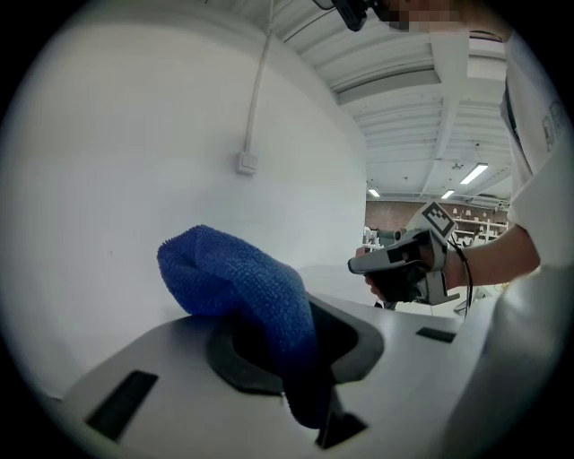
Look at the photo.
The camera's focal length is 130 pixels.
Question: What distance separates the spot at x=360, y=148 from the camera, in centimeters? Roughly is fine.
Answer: Close to 162cm.

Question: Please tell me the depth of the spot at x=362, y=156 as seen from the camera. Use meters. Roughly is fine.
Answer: That's 1.70m.

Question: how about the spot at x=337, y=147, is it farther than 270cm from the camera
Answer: no

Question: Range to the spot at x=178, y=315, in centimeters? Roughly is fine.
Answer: Close to 40cm.

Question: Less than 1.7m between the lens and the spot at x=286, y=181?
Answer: yes

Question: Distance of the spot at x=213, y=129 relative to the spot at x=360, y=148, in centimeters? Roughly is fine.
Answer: About 192cm, straight-line.

